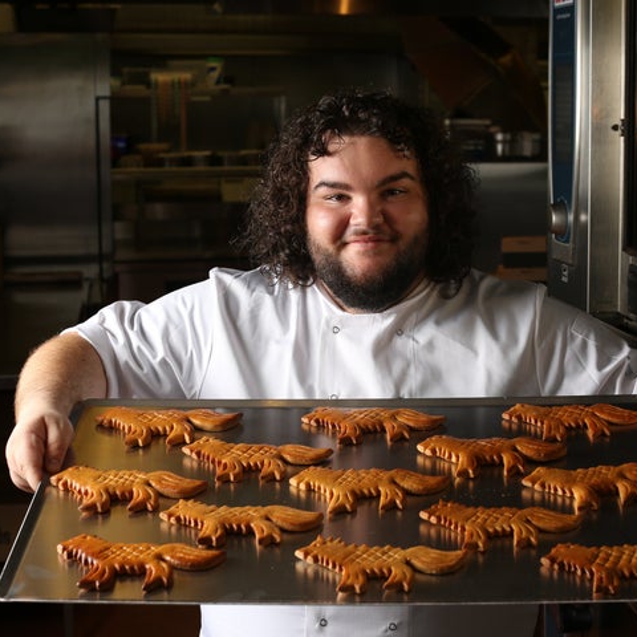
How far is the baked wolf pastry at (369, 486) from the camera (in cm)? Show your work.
Opposite edges: (289, 481), (450, 484)
Physical size ≈ 20.9 cm
Size in pixels = sqrt((450 - 289)^2 + (484 - 481)^2) = 161 px
Focal length ≈ 1210 px
Depth = focal length * physical size / size in pixels = 1210 * 20.9 / 161 = 157.1 cm
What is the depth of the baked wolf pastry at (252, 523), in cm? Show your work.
Opposite edges: (159, 514), (322, 523)
Physical size ≈ 19.6 cm
Size in pixels = sqrt((322 - 159)^2 + (523 - 514)^2) = 163 px
Depth = focal length * physical size / size in pixels = 1210 * 19.6 / 163 = 145.5 cm
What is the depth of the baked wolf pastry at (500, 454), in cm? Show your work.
Opposite edges: (416, 449), (566, 453)
Physical size ≈ 20.8 cm
Size in pixels = sqrt((566 - 416)^2 + (453 - 449)^2) = 150 px
Depth = focal length * physical size / size in pixels = 1210 * 20.8 / 150 = 167.8 cm
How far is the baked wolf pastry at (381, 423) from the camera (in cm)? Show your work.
Opposite edges: (301, 422), (443, 422)
Physical size ≈ 21.1 cm
Size in pixels = 443 - 301 = 142 px
Depth = focal length * physical size / size in pixels = 1210 * 21.1 / 142 = 179.8 cm
